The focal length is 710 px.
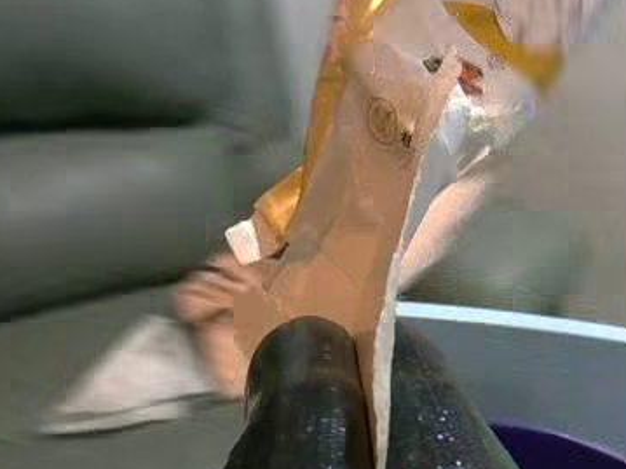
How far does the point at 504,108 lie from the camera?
0.119 m

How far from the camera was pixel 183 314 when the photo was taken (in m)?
0.918

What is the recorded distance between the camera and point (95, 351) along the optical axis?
2.823 ft

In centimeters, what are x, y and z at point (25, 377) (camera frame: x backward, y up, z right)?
(-81.3, -16.9, -33.9)

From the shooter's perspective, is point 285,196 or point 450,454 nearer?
point 450,454

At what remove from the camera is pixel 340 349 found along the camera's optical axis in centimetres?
8.0

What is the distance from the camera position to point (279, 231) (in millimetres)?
155

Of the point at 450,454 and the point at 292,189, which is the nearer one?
the point at 450,454

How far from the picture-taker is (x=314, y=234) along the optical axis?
0.136 metres

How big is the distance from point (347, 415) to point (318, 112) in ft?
0.268

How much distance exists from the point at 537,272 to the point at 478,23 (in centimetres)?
80.7

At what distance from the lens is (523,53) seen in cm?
11.9

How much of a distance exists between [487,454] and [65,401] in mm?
797

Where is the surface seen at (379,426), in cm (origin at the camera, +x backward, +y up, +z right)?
(-6.6, -1.8, 0.6)

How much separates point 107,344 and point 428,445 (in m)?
0.866

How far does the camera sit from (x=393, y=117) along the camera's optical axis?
12.2 centimetres
